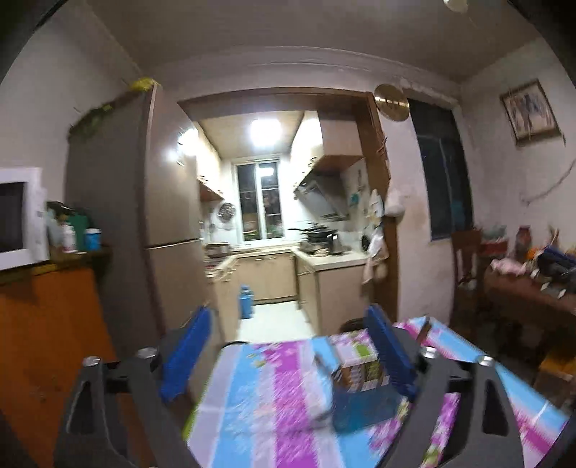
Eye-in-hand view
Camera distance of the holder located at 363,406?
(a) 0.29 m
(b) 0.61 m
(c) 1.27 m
a

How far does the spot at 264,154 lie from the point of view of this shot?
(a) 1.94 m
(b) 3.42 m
b

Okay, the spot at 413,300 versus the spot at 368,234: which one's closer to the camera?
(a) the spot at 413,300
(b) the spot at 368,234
a

